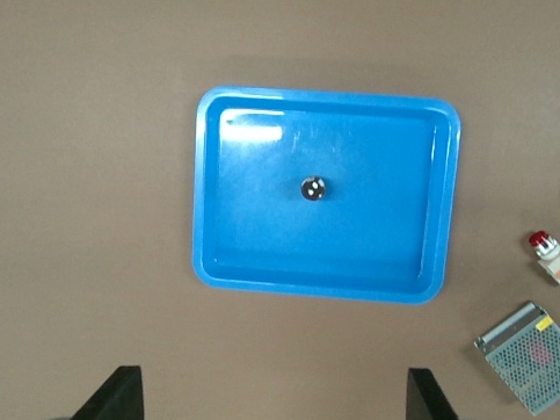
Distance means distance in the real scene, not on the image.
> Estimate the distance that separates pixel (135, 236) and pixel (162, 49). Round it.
26 centimetres
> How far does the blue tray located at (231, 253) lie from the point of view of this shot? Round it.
63 centimetres
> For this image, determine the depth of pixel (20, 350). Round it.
68 centimetres
